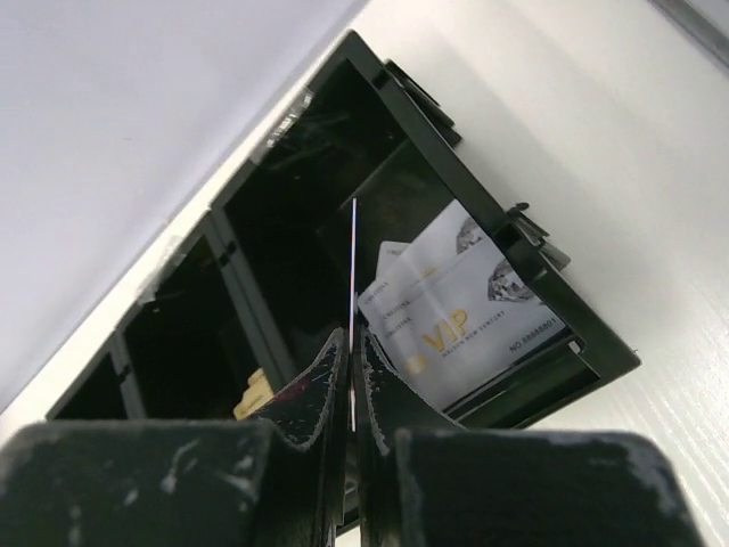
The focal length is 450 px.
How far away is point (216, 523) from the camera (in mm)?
29

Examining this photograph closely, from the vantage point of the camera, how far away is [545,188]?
0.22 meters

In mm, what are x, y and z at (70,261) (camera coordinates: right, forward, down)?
(-290, 436, -16)

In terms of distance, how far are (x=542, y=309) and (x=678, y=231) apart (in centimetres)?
6.5

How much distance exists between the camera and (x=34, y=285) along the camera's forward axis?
44.3 centimetres

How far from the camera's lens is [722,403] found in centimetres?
17.5

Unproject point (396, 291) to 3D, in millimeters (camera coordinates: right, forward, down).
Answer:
(18, 245, 8)

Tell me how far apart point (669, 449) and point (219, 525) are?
0.21 metres

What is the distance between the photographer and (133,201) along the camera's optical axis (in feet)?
1.33

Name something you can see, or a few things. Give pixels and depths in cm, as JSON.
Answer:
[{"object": "white VIP card", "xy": [467, 301], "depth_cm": 22.0}, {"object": "thin card", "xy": [353, 237], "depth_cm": 27.7}]

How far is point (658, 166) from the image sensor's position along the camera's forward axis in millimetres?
196

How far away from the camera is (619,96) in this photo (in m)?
0.21

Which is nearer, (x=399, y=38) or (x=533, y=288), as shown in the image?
(x=533, y=288)

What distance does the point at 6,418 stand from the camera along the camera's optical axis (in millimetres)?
594

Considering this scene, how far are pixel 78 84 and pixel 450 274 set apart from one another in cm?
27.9

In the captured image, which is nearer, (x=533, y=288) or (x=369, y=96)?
(x=533, y=288)

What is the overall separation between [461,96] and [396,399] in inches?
8.51

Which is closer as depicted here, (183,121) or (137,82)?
(137,82)
